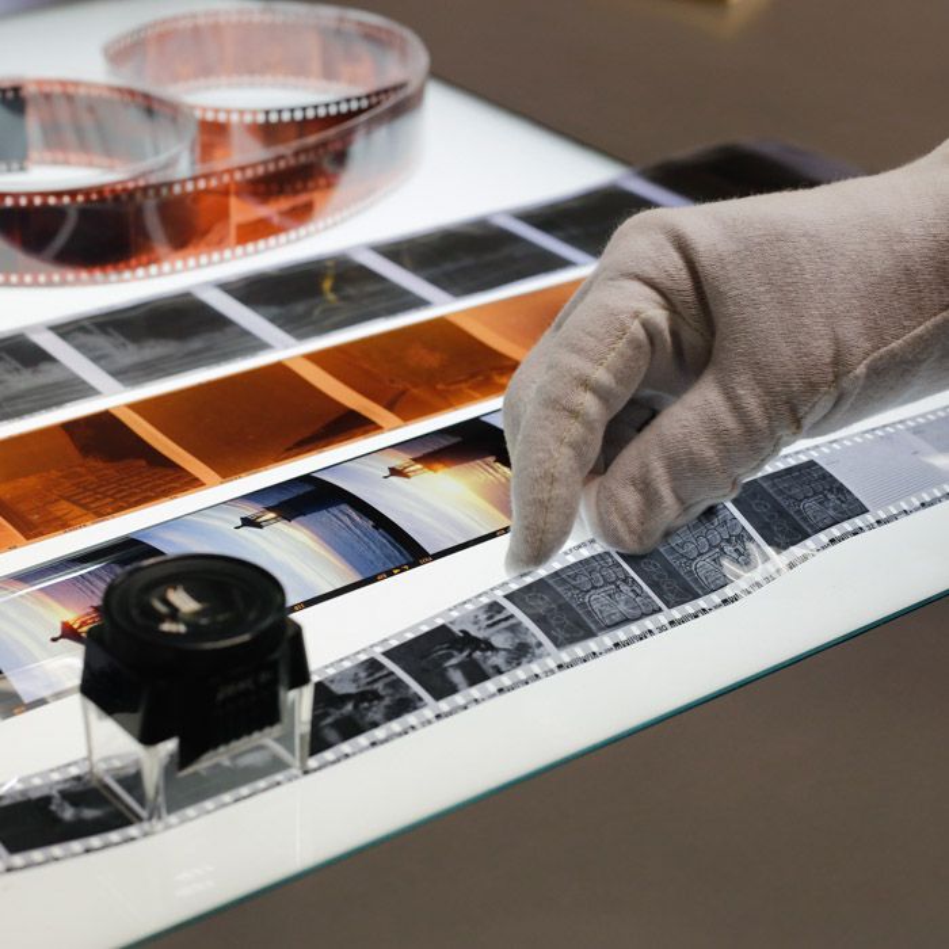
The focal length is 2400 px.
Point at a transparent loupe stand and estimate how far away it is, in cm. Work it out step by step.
Location: (193, 686)
Endpoints: (171, 816), (217, 559)
Span in pixels = sqrt((217 - 171)^2 + (816 - 559)^2) = 261 px
Real span ≈ 5.8 cm
Distance from the camera = focal length * real span / span in pixels = 2400 * 5.8 / 261 = 53.3 cm
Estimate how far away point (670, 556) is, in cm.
64.1
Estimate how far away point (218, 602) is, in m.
0.528
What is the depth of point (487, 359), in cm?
76.0
